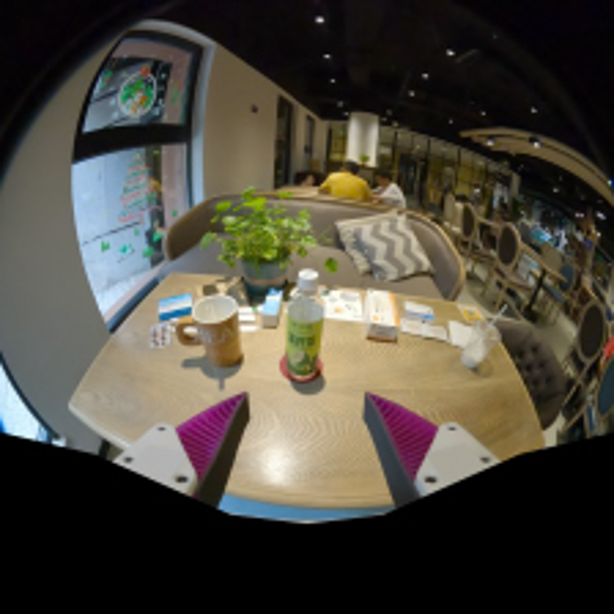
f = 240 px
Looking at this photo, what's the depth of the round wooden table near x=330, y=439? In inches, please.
Close to 14.1 in.

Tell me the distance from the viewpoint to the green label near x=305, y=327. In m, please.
The green label near x=305, y=327 sits about 0.383 m away.

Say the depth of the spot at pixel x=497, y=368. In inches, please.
I'd estimate 19.3 in.

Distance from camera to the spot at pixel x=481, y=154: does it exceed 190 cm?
Yes.

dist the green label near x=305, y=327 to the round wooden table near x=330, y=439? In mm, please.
Approximately 197 mm.

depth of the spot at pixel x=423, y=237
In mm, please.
Maybe 1402 mm.

